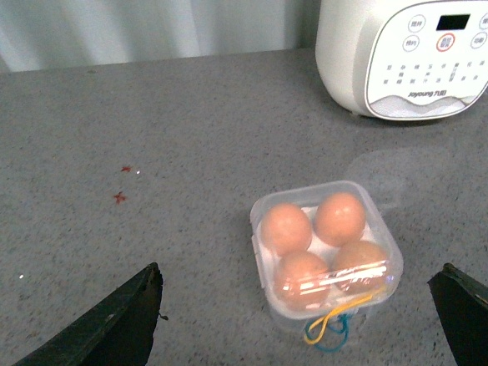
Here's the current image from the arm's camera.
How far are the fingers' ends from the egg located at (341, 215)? 6.6 in
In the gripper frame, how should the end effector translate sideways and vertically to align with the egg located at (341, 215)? Right 2.0 in; down 2.7 in
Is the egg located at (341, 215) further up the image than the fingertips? Yes
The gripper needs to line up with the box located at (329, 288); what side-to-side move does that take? Right 1.4 in
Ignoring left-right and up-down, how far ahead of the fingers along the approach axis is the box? 3.5 in
